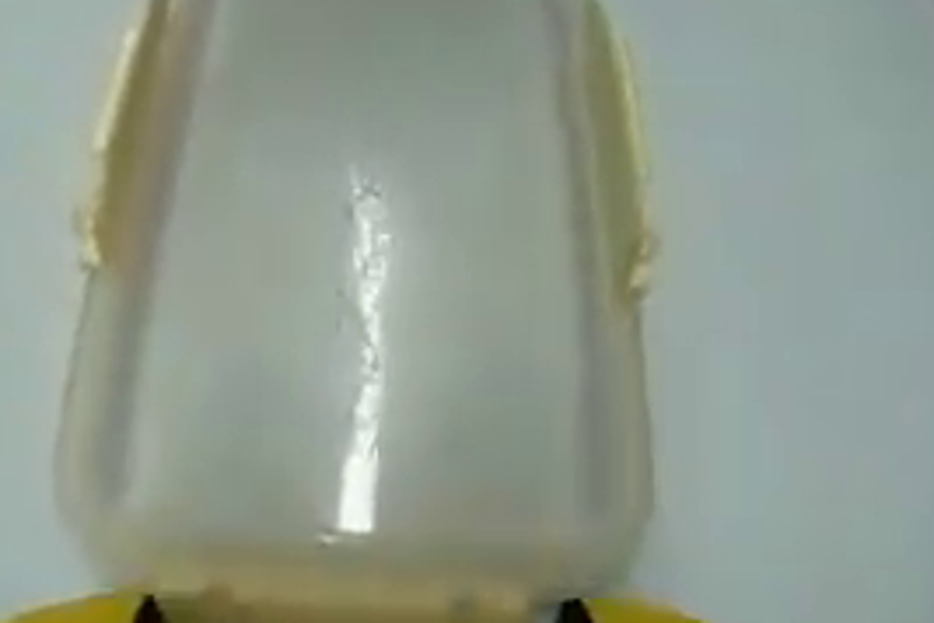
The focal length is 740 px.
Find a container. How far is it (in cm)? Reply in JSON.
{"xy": [358, 418], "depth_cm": 13.8}
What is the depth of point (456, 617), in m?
0.11
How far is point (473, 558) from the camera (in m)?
0.13
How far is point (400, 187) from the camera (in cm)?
16.0
